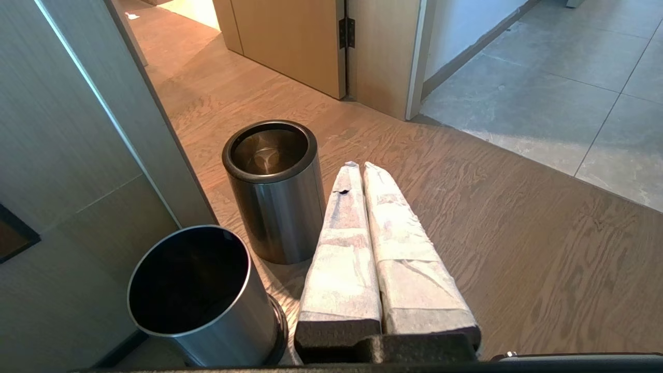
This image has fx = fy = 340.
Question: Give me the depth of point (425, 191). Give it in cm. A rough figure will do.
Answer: 105 centimetres

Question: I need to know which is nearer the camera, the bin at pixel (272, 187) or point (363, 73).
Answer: the bin at pixel (272, 187)

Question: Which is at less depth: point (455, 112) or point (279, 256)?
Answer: point (279, 256)

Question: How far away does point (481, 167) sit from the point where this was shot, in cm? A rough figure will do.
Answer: 111 centimetres

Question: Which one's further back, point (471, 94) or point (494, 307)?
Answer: point (471, 94)

